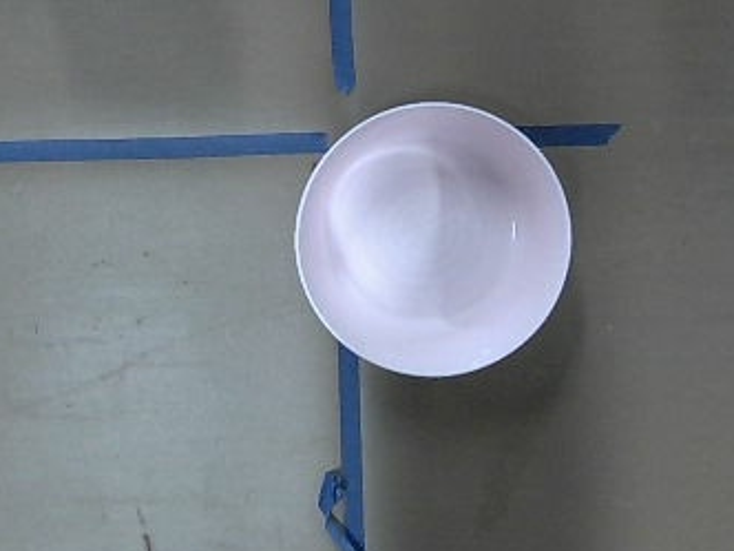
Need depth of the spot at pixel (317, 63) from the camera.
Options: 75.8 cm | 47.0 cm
47.0 cm
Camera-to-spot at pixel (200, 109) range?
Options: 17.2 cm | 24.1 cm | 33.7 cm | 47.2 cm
47.2 cm
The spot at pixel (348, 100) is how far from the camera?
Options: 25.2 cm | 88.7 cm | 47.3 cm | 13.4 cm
47.3 cm
